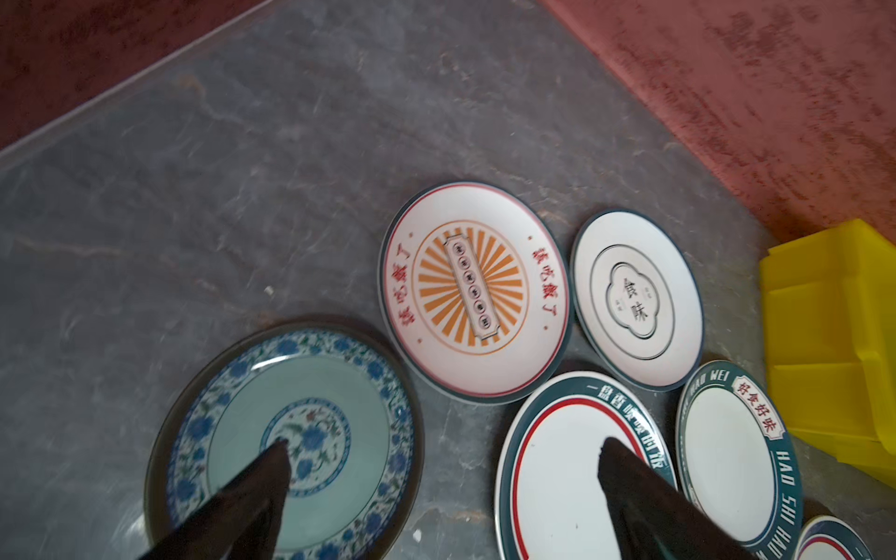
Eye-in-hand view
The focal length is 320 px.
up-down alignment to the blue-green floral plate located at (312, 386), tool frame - down: 3 in
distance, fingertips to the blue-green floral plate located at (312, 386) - 6 in
